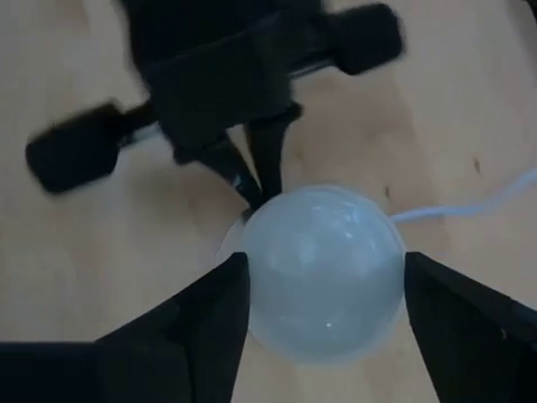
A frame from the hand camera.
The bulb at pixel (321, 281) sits 0.005 m from the gripper's fingertips.
